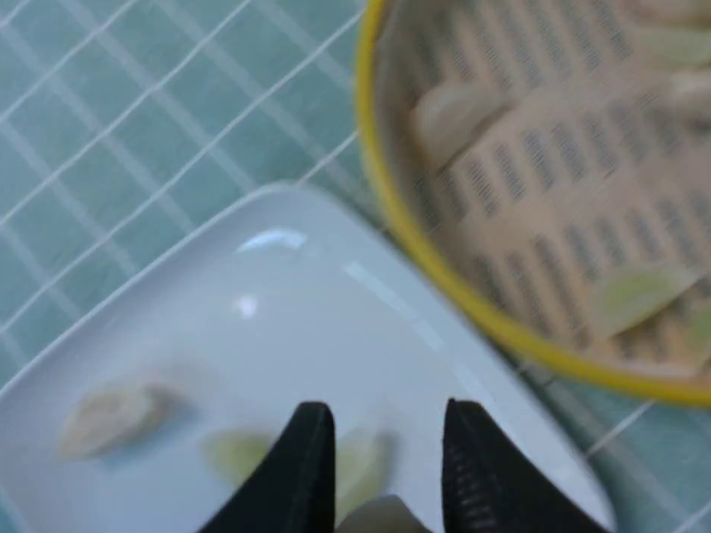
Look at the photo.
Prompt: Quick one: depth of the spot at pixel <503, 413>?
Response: 31.2 cm.

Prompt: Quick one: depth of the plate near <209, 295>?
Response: 35.7 cm.

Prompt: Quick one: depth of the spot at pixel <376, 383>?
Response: 33.1 cm.

